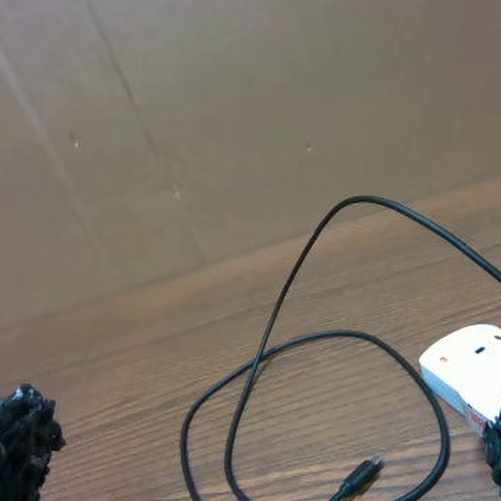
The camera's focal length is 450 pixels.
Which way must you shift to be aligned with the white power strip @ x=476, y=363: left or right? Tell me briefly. Right, judging by the image.
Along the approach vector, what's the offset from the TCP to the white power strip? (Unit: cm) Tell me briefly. I'd say 16.2 cm.
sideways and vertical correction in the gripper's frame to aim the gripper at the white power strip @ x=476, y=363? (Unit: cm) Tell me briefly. Shift 12.6 cm right and 11.7 cm down.
